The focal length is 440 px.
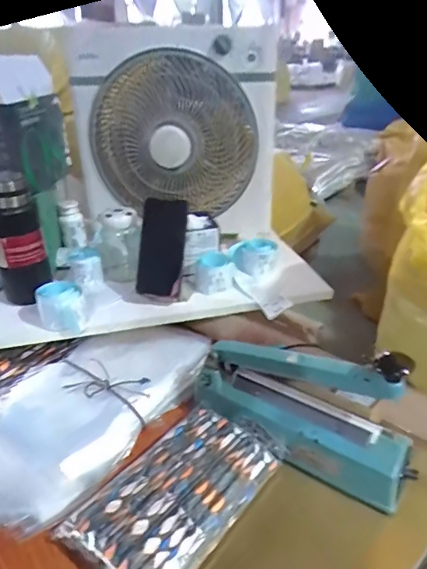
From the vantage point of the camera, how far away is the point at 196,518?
50.0 cm

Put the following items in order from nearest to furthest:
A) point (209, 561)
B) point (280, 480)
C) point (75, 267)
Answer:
point (209, 561) → point (280, 480) → point (75, 267)

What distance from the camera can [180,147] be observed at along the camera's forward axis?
33.17 inches

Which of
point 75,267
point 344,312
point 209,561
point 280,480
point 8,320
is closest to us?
point 209,561

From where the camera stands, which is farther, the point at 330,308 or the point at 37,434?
the point at 330,308

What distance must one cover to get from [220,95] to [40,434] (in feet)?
2.109

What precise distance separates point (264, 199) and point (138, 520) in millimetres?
632

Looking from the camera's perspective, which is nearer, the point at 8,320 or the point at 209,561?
the point at 209,561

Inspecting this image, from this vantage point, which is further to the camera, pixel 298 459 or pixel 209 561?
pixel 298 459

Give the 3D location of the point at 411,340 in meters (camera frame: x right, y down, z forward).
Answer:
(0.279, 0.079, 0.626)

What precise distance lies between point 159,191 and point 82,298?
1.105ft

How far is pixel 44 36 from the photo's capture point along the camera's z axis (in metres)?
1.160

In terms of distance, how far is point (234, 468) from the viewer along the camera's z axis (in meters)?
0.555

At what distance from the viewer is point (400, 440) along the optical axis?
0.528 m

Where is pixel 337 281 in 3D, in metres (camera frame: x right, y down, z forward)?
(0.561, -0.016, 2.002)

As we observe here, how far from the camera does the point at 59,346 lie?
2.518 feet

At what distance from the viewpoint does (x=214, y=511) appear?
0.511 meters

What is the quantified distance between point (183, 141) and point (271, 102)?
17.5 cm

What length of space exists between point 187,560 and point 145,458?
0.463 ft

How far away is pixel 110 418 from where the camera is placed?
634mm

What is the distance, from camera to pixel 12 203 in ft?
2.217

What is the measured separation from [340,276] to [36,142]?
1546 millimetres

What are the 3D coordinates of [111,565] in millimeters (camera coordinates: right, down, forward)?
(-105, 289, 456)
